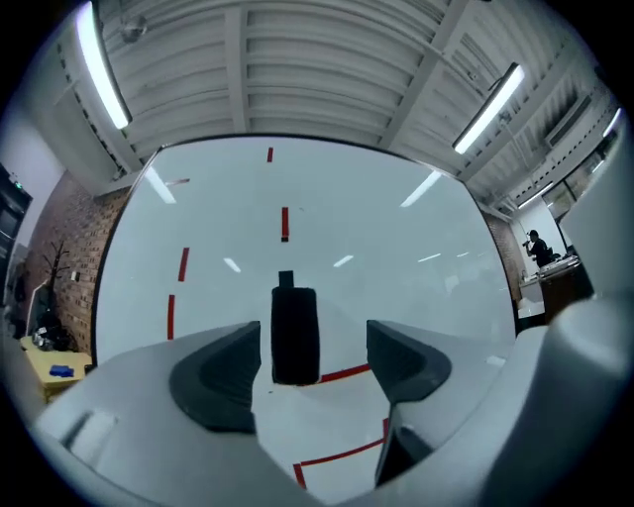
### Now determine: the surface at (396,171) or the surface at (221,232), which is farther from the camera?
The surface at (396,171)

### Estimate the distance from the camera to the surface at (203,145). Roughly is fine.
29 centimetres

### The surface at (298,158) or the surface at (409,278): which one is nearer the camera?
The surface at (409,278)

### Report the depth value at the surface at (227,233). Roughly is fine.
21 centimetres

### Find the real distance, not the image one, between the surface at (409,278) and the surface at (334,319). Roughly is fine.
16 centimetres

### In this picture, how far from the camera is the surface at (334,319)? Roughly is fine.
19 centimetres

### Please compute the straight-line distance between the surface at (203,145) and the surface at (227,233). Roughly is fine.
31 centimetres

